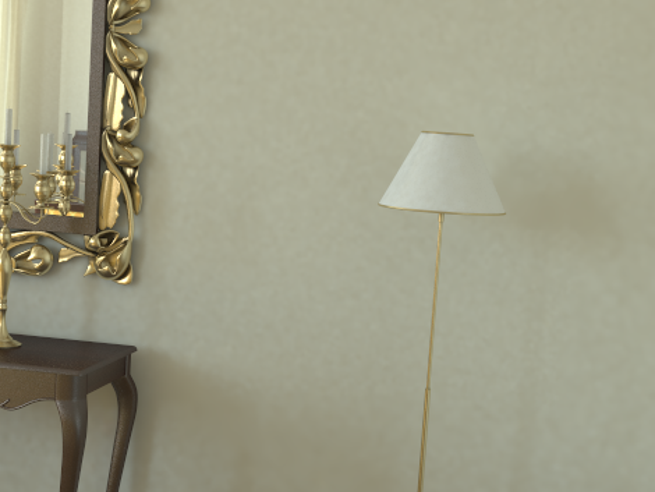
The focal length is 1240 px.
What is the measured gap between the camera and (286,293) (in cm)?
410

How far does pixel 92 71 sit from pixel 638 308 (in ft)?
6.35

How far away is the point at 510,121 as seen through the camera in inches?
154

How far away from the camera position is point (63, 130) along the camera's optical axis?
4.16 m

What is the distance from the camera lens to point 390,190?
361 cm

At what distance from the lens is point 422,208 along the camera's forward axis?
11.5 feet

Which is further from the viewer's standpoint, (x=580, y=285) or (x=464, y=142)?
(x=580, y=285)

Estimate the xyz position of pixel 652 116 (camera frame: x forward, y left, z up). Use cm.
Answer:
(383, -101, 40)

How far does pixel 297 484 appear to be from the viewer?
4149mm

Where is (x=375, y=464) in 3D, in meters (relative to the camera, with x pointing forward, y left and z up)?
(4.09, -0.16, -0.73)

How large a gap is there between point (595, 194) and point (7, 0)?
203 centimetres

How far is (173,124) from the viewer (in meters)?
4.14

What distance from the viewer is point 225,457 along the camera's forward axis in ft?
13.8

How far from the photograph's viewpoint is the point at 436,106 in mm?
3960

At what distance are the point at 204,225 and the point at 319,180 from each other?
42cm

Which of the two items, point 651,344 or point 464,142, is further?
point 651,344

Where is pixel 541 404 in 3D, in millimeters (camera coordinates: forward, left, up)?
(3966, -693, -515)

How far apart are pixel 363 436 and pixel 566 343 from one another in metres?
0.74

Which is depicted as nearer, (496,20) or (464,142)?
(464,142)

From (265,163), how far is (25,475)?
4.58ft
